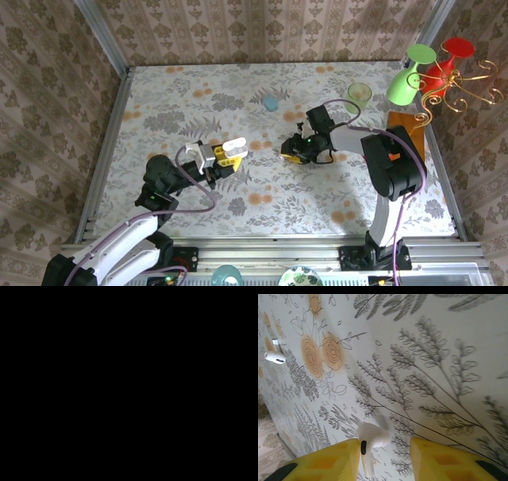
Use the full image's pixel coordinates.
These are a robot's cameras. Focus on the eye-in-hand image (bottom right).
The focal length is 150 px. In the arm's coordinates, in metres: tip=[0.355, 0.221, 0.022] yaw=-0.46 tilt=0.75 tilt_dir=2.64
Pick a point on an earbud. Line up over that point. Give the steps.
Earbud: at (371, 437)
Where the gripper would land: (396, 436)
Gap right in the picture ≈ -0.008 m
Gap up in the picture ≈ 0.003 m
Picture right, in the arm's axes = (cos(yaw), sin(yaw)) = (cos(-0.46), sin(-0.46)) = (0.896, -0.444)
Picture up, in the arm's axes = (-sin(yaw), cos(yaw)) = (0.444, 0.896)
Move = gap right * picture right + gap up * picture up = -0.008 * (0.896, -0.444) + 0.003 * (0.444, 0.896) = (-0.006, 0.006) m
Goal = tip + move = (0.355, 0.221) + (-0.006, 0.006) = (0.349, 0.227) m
Length of the move = sqrt((-0.006)^2 + 0.006^2) = 0.008 m
Lined up to begin with (within 0.02 m)? 0.008 < 0.02, so yes
